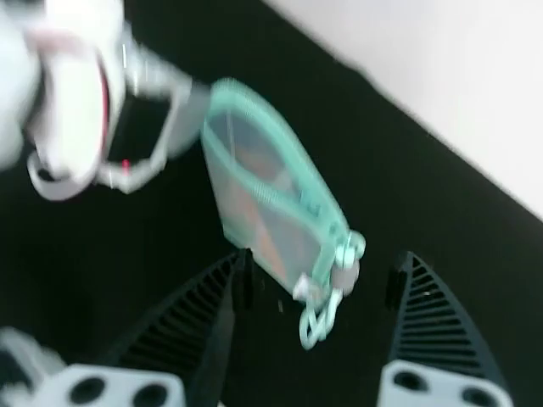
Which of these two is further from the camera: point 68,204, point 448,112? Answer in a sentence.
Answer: Measured from the camera, the farther of point 68,204 and point 448,112 is point 448,112.
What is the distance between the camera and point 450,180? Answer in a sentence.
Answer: The distance between the lens and point 450,180 is 20 inches.
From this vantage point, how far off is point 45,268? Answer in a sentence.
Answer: The distance between the lens and point 45,268 is 16 inches.
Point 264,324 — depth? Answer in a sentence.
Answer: The camera's distance to point 264,324 comes out to 15 inches.
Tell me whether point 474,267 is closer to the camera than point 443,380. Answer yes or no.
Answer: no
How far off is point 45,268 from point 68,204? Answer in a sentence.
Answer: The 3D distance between point 68,204 and point 45,268 comes to 3 inches.
